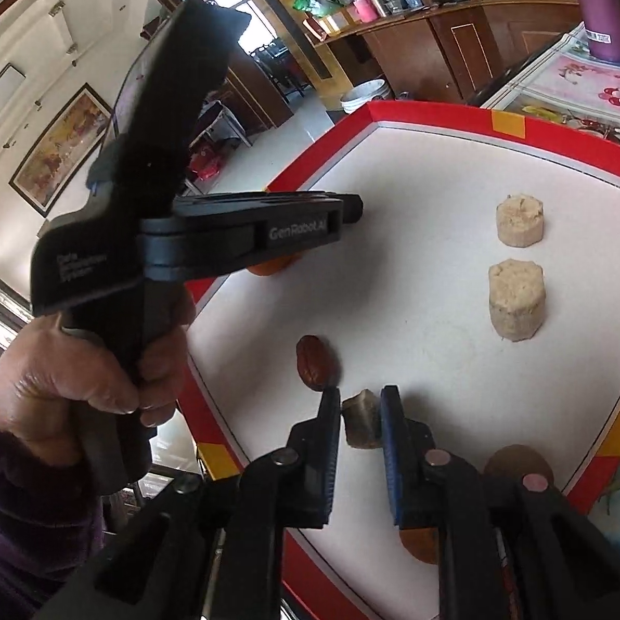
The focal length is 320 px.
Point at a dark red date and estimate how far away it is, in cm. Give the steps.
Position in the image: (315, 362)
Edges: (297, 369), (336, 355)
Apparent span = √((336 − 297)² + (369 − 355)²) = 41 px
True span ≈ 2.0 cm
Depth = focal length × true span / apparent span = 320 × 2.0 / 41 = 15.6 cm
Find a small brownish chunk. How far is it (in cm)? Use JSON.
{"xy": [362, 419], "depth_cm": 11.6}
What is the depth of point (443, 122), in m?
0.20
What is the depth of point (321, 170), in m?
0.24
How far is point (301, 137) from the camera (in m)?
2.47
